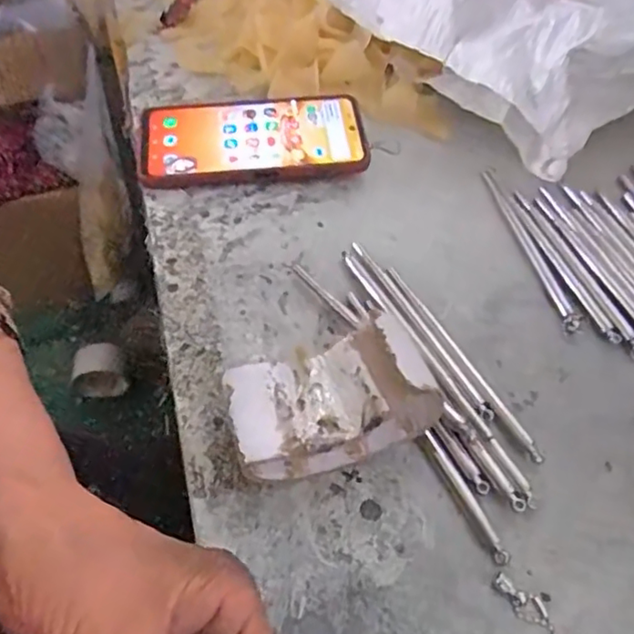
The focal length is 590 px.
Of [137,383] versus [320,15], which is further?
[137,383]

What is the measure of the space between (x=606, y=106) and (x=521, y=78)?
0.108m

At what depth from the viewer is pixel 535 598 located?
27.2 centimetres

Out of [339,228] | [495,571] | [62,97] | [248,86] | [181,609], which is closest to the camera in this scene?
[181,609]

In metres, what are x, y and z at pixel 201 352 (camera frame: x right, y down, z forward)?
(-0.067, 0.020, 0.342)

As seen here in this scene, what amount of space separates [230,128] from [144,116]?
0.069 m

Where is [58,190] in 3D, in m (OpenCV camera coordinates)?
(-0.389, -0.190, 0.893)

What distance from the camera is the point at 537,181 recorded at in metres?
0.453

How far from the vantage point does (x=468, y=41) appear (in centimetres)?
45.6

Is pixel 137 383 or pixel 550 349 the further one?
pixel 137 383

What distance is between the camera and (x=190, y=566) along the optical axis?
0.708ft

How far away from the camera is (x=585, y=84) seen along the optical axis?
463mm

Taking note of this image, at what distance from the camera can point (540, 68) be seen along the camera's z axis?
43.6 cm

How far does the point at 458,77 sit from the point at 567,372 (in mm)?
243

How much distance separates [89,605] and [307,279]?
0.743 ft

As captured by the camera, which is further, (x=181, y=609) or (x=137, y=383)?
(x=137, y=383)

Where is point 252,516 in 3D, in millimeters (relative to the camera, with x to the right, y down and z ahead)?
(-31, 96, 288)

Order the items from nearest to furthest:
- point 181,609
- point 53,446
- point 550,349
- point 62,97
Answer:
point 181,609 < point 53,446 < point 550,349 < point 62,97

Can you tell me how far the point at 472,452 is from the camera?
0.997 ft

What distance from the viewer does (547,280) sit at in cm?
39.5

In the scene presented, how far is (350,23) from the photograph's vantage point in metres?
0.528

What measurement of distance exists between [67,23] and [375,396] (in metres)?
0.833

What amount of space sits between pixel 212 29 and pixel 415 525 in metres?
0.458
